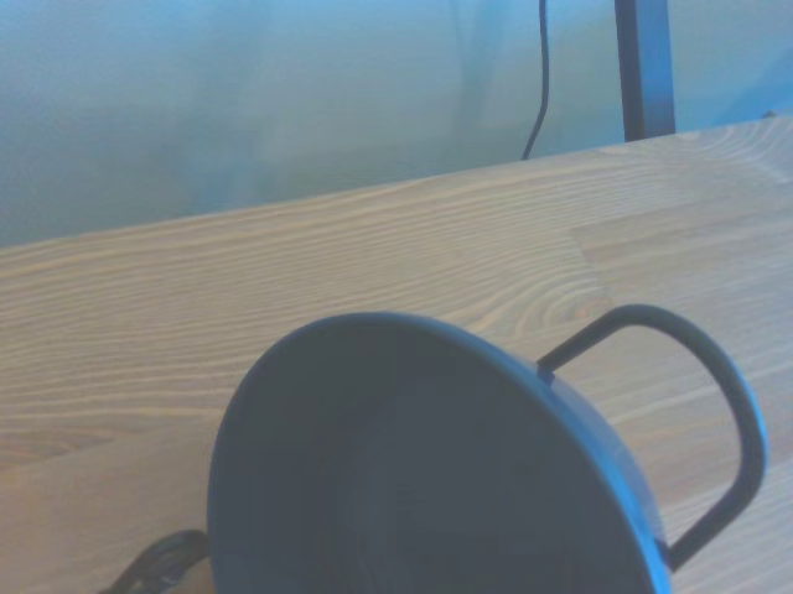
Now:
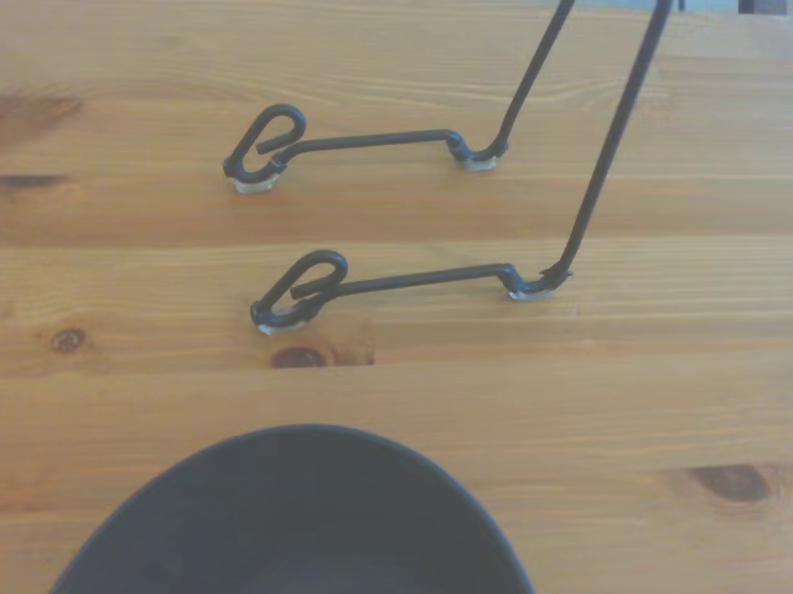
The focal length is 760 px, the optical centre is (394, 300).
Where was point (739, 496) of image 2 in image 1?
out of view
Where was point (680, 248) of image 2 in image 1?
[669, 522]
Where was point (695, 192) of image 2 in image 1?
[663, 428]
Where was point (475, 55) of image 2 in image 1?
[378, 273]
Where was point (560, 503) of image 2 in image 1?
out of view
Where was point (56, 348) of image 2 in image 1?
out of view
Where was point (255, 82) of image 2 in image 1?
[106, 394]
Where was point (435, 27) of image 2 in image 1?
[321, 240]
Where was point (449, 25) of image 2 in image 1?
[337, 232]
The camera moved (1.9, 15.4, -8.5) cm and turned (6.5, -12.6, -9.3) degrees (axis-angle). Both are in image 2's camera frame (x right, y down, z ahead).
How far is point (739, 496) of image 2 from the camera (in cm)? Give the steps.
Same point in image 1: out of view, so can't triangulate
Depth ≈ 26.2 cm
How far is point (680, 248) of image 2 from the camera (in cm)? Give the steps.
Same point in image 1: (669, 522)
Lens distortion: small
With the camera's turn undone = (669, 522) rotated by (-6.5, 12.6, 9.3) degrees = (841, 715)
Disparity in y = 715 - 248 = 467 px
Pixels from centre = 715 - 300 = 415 px
Depth = (focal length * move down - pixels from centre * move ahead) / disparity = (760 * 15.4 - 415 * (-8.5)) / 467 = (11704 - (-3527.5)) / 467 = 15231.5 / 467 = 32.6 cm
